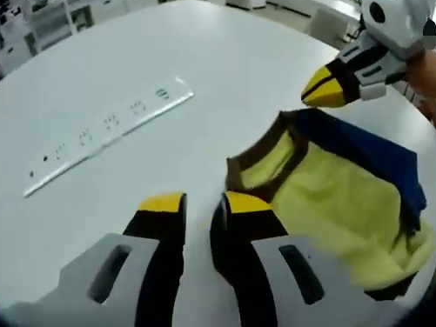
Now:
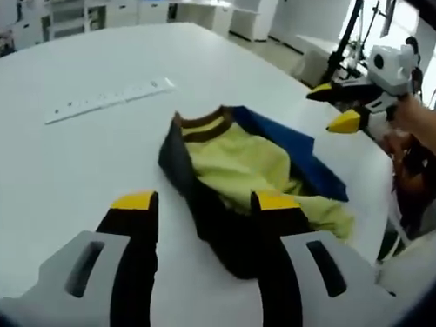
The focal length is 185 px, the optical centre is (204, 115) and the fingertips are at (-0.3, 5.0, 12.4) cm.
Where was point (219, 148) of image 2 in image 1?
[299, 194]
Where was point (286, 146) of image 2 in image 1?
[392, 175]
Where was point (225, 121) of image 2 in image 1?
[294, 141]
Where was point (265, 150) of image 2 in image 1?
[368, 186]
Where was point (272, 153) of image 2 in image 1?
[379, 191]
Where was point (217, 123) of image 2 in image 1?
[283, 148]
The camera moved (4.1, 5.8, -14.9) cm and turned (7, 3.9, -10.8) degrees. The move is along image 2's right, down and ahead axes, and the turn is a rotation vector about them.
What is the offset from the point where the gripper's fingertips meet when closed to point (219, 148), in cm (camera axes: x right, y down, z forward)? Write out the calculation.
Same point in image 1: (299, 194)
Lens distortion: too large to triangulate
Depth by eye ≈ 29.2 cm
Right of the camera = (x - centre x) · depth / focal length = (219 - 204) · 29.2 / 185 = 2.4 cm
Down from the camera = (y - centre y) · depth / focal length = (148 - 115) · 29.2 / 185 = 5.2 cm
From the fingertips = (right, down, depth) - fingertips = (2.4, 5.2, 29.2) - (-0.3, 5.0, 12.4) = (2.7, 0.2, 16.8) cm
Would the fingertips close on that exact spot? no
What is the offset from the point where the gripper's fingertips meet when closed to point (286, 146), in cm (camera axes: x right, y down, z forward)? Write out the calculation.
Same point in image 1: (392, 175)
Lens distortion: too large to triangulate
Depth by eye ≈ 25.0 cm
Right of the camera ≈ 12.1 cm
Down from the camera ≈ 4.5 cm
From the fingertips = (right, down, depth) - fingertips = (12.1, 4.5, 25.0) - (-0.3, 5.0, 12.4) = (12.4, -0.5, 12.6) cm
Would the fingertips close on that exact spot? no
